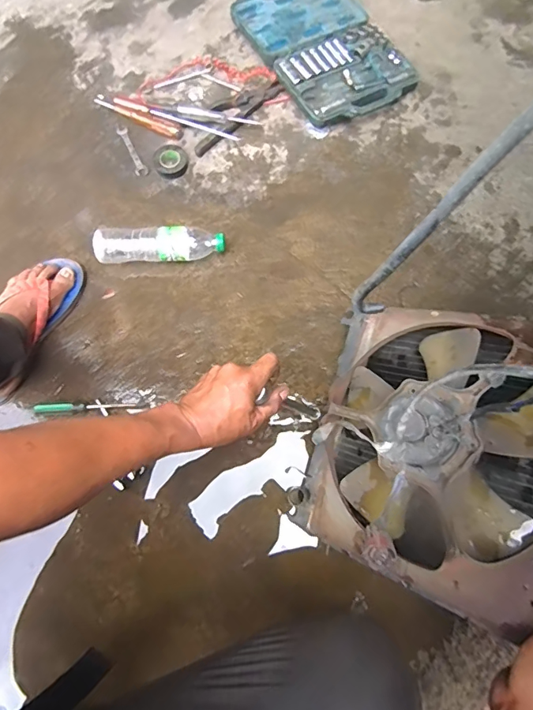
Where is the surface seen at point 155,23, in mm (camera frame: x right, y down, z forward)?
(-236, -710, 946)

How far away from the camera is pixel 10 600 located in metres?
0.665

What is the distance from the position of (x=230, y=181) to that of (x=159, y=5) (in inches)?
18.60

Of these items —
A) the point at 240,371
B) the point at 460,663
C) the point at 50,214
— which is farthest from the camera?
the point at 50,214

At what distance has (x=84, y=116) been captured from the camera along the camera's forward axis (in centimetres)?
87.5

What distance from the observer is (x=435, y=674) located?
0.630 m

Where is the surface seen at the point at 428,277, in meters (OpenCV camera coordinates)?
(0.279, -0.135, 0.786)

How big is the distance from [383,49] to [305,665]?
3.295 ft

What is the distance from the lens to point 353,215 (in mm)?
812

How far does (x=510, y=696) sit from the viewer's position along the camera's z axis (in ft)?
1.312

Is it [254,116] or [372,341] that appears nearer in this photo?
[372,341]

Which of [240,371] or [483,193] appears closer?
[240,371]

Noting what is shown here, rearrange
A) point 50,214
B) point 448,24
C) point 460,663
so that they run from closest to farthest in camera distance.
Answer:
point 460,663, point 50,214, point 448,24

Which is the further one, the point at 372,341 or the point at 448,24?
the point at 448,24

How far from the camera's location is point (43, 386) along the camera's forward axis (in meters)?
0.748

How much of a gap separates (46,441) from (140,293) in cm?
47.3

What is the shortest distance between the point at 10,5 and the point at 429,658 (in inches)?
56.45

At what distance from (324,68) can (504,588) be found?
2.916ft

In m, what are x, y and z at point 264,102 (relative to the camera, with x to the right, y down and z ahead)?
(-0.003, -0.497, 0.880)

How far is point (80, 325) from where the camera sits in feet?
2.517

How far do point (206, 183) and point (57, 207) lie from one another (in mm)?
278

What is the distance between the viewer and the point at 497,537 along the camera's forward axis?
475 millimetres

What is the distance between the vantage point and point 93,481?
0.372 metres
